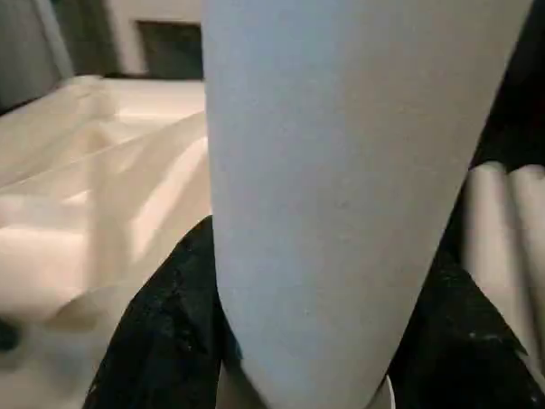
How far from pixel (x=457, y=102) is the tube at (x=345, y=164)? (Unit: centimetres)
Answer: 1.7
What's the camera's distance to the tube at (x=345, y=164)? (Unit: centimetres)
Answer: 4.9
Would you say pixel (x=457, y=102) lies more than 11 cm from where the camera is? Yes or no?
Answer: No.
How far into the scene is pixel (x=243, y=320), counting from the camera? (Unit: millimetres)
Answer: 69
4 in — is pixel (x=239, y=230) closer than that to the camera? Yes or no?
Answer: Yes.
